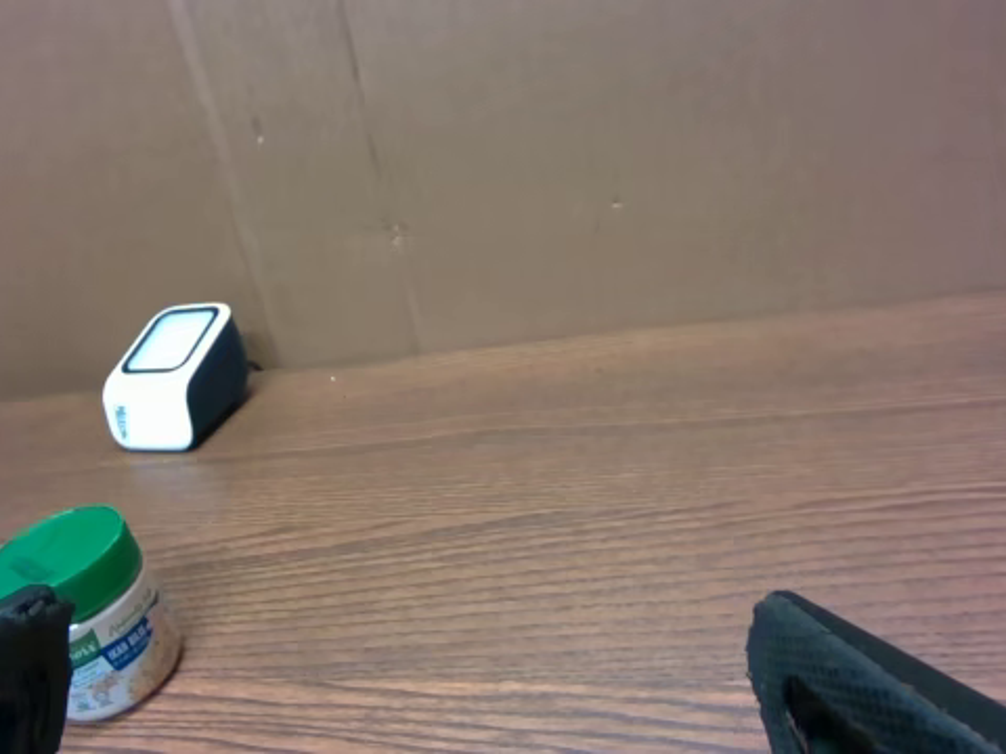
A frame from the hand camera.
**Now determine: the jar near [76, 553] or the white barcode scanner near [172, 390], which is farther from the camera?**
The white barcode scanner.

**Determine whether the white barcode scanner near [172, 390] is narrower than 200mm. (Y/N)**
Y

